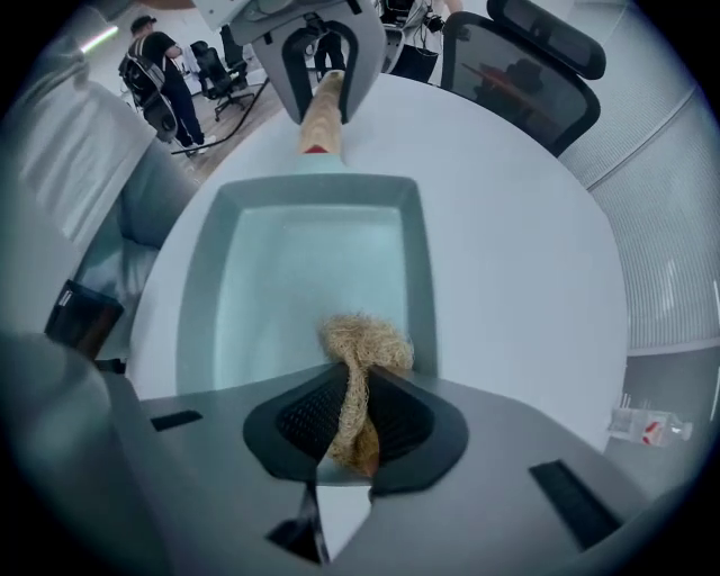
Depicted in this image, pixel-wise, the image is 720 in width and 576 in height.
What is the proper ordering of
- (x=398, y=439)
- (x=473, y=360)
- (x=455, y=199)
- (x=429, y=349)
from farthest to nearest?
(x=455, y=199) → (x=473, y=360) → (x=429, y=349) → (x=398, y=439)

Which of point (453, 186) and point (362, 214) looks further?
point (453, 186)

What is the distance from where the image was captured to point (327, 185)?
0.363 feet

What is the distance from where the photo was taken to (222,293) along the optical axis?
111mm

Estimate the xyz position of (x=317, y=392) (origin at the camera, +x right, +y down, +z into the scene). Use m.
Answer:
(-0.020, 0.050, 0.070)

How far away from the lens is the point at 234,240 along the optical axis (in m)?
0.121

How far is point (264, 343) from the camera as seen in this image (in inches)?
4.18

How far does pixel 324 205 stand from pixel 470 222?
0.454 feet

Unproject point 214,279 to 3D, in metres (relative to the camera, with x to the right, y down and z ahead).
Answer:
(-0.110, -0.004, 0.104)

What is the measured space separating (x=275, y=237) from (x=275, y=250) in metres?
0.011

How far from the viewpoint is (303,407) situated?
0.058 metres

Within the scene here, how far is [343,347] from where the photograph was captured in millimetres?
114

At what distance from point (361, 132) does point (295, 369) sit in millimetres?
258

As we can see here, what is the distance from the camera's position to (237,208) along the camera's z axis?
0.397 feet

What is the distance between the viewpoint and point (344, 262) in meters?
0.122

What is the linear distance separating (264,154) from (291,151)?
3.5 centimetres

